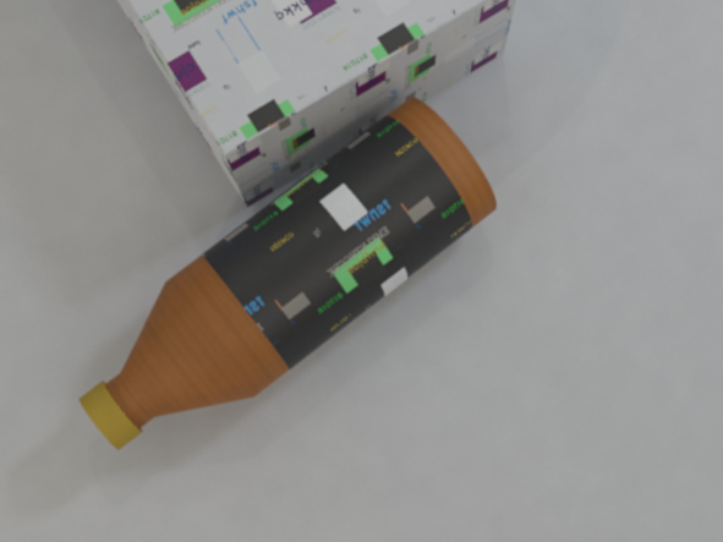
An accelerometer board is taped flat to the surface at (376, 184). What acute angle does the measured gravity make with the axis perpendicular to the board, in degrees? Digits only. 6
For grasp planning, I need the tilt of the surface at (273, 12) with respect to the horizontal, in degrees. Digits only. 0
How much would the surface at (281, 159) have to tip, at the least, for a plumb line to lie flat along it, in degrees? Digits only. 0
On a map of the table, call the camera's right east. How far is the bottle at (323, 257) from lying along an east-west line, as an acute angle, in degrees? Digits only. 38
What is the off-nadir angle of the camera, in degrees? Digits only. 12
